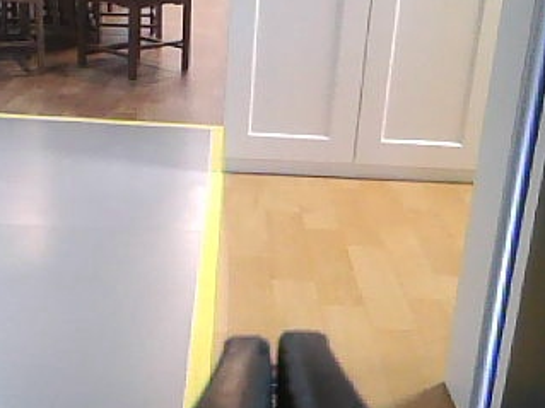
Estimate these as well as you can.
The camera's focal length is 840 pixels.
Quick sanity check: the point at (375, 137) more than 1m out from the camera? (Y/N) Y.
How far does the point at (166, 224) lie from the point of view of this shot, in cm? 261.6
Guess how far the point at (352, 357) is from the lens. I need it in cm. 196.8
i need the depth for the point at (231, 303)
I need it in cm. 219.5
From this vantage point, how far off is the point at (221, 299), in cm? 217.1
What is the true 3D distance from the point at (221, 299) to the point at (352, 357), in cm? 39.3
